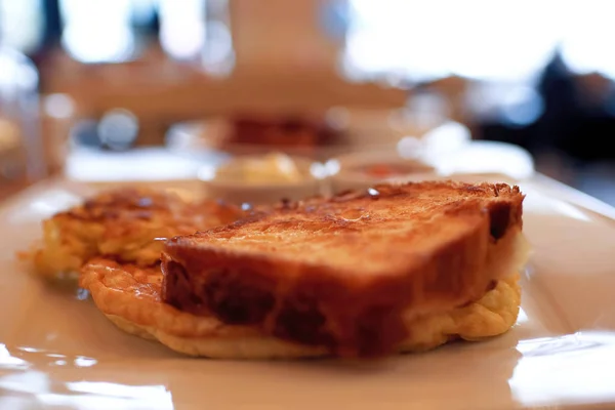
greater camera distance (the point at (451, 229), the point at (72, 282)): the point at (72, 282)
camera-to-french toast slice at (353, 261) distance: 0.241 meters
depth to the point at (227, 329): 0.249 meters
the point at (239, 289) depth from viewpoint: 0.247 meters
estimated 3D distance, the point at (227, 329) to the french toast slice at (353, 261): 0.042 meters
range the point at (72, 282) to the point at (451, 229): 0.145 meters
